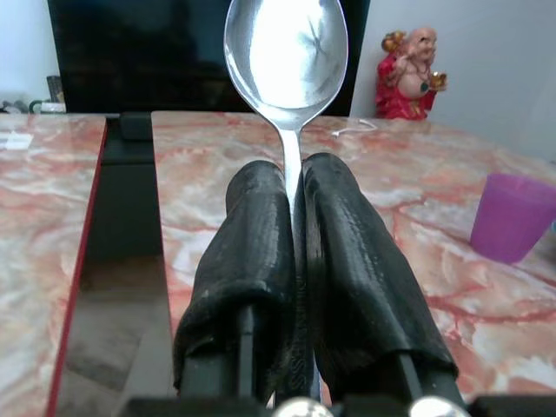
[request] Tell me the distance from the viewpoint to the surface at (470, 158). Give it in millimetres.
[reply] Estimated at 740 millimetres.
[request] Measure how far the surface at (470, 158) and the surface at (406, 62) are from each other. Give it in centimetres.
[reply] Straight line: 84.3 centimetres.
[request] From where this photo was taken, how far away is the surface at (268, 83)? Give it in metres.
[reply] Somewhere near 0.118 metres.
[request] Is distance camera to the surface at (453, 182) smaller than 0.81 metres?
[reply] Yes.
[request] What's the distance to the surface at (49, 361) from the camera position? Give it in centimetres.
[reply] It's about 22.1 centimetres away.
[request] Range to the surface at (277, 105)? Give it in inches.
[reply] Estimated at 4.7 inches.
